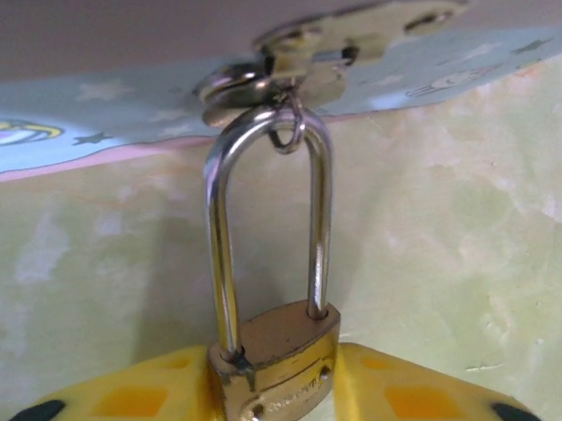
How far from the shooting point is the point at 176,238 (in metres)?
0.093

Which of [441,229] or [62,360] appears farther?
[441,229]

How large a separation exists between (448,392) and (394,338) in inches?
1.89

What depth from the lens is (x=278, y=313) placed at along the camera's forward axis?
0.088 meters

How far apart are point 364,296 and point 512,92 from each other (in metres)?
0.092

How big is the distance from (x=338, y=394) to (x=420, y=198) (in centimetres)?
6.4

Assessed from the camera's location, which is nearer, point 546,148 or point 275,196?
point 275,196

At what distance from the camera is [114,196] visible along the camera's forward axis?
88 mm

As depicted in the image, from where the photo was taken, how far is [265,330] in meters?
0.082

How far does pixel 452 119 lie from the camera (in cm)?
12.9

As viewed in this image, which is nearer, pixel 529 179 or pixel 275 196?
pixel 275 196

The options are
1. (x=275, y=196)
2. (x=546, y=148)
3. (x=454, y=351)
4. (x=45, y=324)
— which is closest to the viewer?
(x=45, y=324)

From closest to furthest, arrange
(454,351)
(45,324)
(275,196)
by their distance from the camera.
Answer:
(45,324) < (275,196) < (454,351)

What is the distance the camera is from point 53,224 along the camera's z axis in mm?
83

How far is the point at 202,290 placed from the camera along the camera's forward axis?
0.310 ft

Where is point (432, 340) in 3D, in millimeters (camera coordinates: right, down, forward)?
(47, 40, 121)

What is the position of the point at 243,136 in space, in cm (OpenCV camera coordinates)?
(-0.6, -1.1, 6.0)

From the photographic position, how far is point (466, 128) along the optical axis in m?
0.131

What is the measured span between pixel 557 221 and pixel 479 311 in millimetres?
50

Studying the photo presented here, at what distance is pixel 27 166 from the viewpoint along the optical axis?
7.7 cm

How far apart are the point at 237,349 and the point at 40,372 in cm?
4.3

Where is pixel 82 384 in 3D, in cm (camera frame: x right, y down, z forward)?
(-3.6, 3.2, 6.9)
